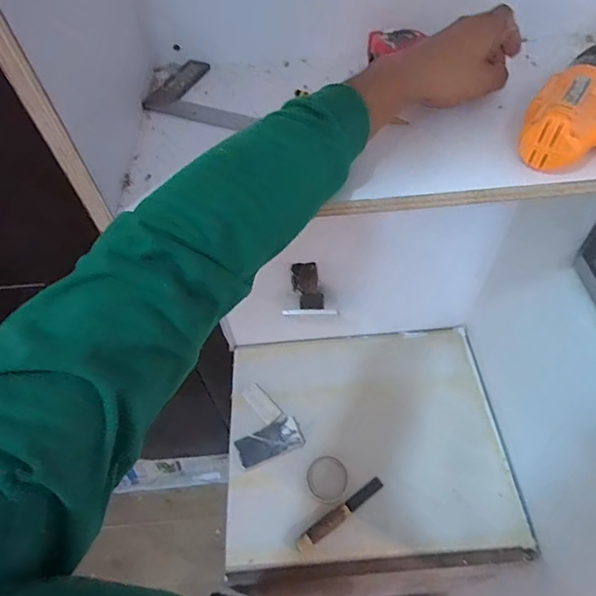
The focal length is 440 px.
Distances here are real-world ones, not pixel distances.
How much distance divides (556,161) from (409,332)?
2.575 feet

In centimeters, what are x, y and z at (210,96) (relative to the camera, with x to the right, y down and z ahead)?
(-10.0, -23.3, 50.4)

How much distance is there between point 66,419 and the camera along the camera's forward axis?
0.23 meters

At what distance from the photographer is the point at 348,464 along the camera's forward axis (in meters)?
0.94

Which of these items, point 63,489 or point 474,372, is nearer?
point 63,489

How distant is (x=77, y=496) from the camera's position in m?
0.24

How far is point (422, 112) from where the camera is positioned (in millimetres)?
442

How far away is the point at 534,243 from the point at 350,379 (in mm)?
504

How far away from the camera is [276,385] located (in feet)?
3.58

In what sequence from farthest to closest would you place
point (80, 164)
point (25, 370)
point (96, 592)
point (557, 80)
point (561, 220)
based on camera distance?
point (561, 220) > point (557, 80) > point (80, 164) > point (96, 592) > point (25, 370)

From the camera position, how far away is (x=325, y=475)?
93.1cm

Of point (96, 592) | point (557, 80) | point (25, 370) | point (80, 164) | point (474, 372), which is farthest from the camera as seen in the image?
point (474, 372)

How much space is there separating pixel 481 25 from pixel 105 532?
6.864ft

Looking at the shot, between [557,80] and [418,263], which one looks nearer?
[557,80]

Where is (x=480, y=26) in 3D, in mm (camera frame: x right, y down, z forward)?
(168, -251, 392)

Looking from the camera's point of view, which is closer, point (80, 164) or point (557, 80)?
point (80, 164)

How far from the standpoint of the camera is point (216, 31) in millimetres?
557

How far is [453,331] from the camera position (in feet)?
3.68

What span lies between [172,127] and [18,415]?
0.34 m

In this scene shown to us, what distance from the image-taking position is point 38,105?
1.009 feet

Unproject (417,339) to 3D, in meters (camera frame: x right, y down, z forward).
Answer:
(0.304, 0.102, 1.121)

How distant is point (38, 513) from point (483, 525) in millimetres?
895

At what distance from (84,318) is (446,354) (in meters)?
0.97
